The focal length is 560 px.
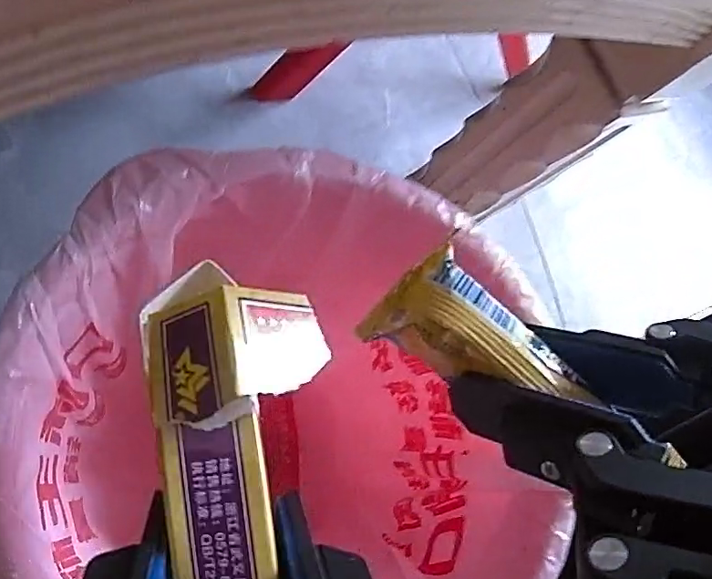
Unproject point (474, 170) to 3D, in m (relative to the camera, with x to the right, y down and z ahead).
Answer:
(0.100, -0.099, 0.453)

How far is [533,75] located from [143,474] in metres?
0.387

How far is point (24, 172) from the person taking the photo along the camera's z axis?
44.0 cm

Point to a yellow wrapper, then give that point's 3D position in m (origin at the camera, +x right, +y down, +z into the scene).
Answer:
(457, 315), at (0.025, 0.006, 0.138)

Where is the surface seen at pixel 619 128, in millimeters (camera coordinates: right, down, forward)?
(180, -111, 337)

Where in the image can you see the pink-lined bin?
(47,443)

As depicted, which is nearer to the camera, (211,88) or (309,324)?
(309,324)

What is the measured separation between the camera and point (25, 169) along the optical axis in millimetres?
441

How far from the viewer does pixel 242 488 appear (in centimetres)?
9.2

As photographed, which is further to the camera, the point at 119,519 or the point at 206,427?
the point at 119,519

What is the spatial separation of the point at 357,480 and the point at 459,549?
0.383ft

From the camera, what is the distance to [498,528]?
259mm

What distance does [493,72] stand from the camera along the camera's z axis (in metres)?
0.665

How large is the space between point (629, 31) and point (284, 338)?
20.2 cm

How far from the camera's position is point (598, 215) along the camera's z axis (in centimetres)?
66.5

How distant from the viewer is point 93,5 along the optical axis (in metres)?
0.096

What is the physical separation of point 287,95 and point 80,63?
0.444 metres

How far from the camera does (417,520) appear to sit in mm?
318

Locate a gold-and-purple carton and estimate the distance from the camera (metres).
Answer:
[220,517], 0.089 metres

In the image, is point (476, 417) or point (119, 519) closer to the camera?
point (476, 417)
